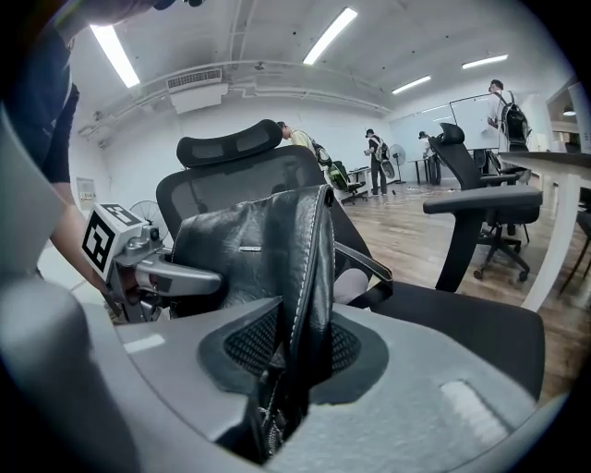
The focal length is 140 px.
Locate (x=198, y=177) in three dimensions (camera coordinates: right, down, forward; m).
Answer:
(-0.287, -0.162, 0.346)

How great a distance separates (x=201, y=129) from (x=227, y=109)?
0.683 m

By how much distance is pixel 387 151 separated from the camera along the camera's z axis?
9.328 ft

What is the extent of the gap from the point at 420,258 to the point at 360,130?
4308 millimetres

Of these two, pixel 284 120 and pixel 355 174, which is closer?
pixel 284 120

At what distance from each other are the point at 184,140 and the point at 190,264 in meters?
0.420

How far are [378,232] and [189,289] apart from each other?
1821 millimetres

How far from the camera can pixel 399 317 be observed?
21.9cm

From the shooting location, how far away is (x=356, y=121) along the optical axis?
11.067 feet

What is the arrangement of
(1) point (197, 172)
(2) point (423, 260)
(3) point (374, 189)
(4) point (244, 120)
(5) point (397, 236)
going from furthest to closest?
(3) point (374, 189) > (4) point (244, 120) > (5) point (397, 236) > (2) point (423, 260) > (1) point (197, 172)

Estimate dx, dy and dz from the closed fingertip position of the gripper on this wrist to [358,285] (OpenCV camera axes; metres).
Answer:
(0.157, 0.073, 0.196)

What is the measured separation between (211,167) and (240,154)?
0.343 ft

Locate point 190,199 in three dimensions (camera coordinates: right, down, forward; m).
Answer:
(-0.283, -0.091, 0.319)

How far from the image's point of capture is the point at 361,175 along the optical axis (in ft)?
11.160

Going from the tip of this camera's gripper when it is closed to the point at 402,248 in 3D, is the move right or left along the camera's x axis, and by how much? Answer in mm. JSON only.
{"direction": "right", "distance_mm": 1009}

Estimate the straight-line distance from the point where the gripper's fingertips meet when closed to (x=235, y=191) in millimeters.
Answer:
342

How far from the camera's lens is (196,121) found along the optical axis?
1.932m

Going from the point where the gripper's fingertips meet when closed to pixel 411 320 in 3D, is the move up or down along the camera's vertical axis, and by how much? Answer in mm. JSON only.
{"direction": "down", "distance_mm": 118}

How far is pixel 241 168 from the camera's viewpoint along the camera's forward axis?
1.292 ft

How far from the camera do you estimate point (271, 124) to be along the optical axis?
423 mm

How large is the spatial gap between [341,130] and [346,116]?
61.4 centimetres

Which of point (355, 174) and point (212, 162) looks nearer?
point (212, 162)

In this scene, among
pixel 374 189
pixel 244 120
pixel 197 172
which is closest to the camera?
pixel 197 172

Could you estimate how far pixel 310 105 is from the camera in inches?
109.47

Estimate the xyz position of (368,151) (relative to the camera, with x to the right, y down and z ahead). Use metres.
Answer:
(1.817, -2.003, 2.930)

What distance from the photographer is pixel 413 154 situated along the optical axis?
3456 millimetres
